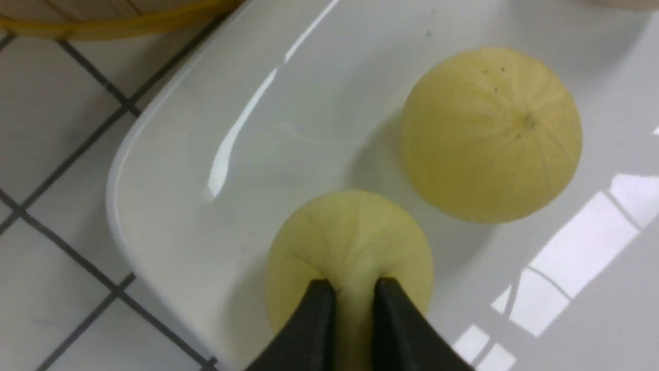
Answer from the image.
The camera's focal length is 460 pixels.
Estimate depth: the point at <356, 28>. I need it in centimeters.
Approx. 15 centimeters.
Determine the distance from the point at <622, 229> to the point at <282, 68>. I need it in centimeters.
Approx. 14 centimeters.
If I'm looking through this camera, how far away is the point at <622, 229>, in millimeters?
Approx. 172 millimeters.
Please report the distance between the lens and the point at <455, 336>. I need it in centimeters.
Approx. 16 centimeters.
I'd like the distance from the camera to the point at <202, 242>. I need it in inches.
Approx. 6 inches.
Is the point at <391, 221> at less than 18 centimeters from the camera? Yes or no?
Yes.
